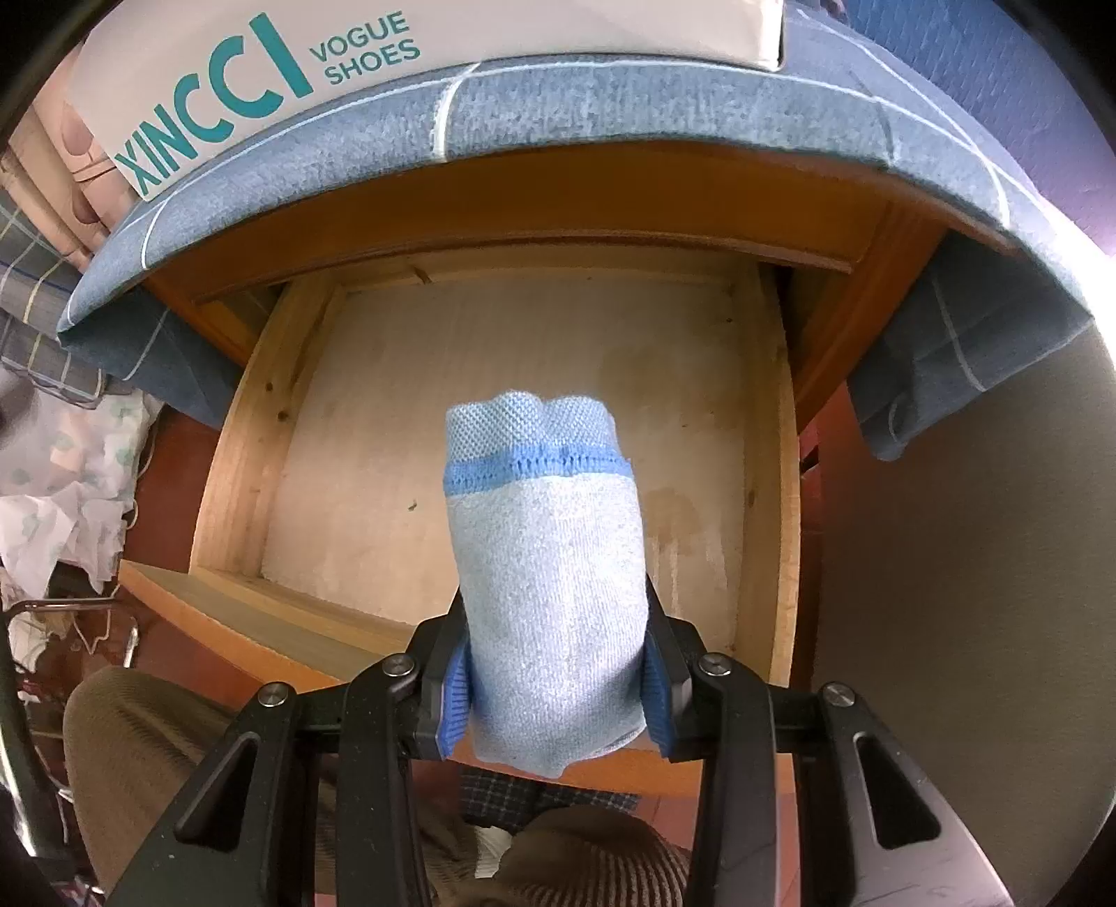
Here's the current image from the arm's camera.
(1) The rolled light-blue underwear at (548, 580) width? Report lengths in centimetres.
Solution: 4.2
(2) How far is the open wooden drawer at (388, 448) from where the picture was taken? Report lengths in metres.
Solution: 0.305
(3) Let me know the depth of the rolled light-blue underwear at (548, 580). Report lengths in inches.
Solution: 3.3
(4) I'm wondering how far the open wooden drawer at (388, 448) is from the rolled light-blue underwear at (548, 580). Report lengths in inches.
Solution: 10.1
